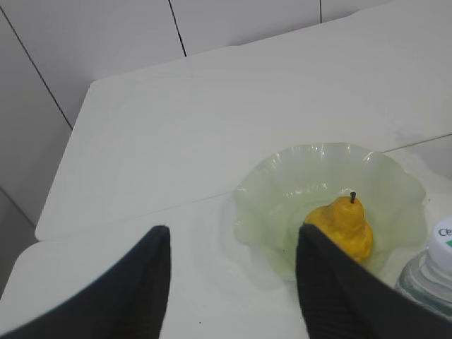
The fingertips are 26 centimetres off the tabletop.
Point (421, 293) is 13 centimetres above the tabletop.
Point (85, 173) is 0 centimetres above the tabletop.
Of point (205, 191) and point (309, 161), point (205, 191) is lower.
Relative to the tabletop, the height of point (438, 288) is 14 centimetres.
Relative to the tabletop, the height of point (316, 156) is 4 centimetres.
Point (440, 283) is 14 centimetres above the tabletop.
